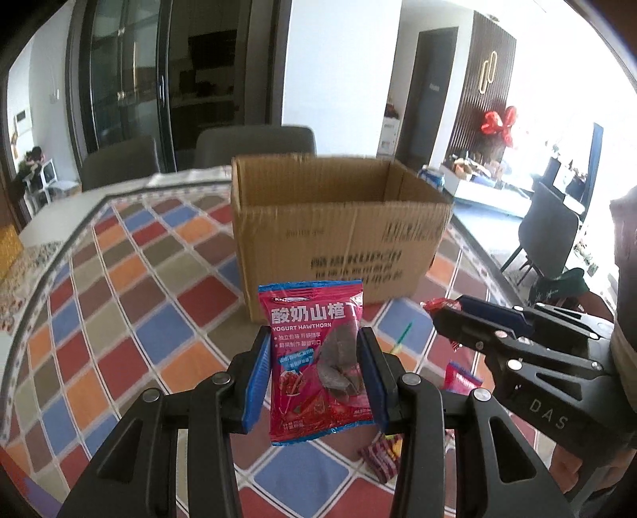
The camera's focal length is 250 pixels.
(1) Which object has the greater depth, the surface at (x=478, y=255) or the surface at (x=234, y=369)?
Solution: the surface at (x=478, y=255)
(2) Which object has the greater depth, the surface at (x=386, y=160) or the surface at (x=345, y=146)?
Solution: the surface at (x=345, y=146)
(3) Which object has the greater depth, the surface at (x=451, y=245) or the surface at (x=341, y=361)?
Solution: the surface at (x=451, y=245)
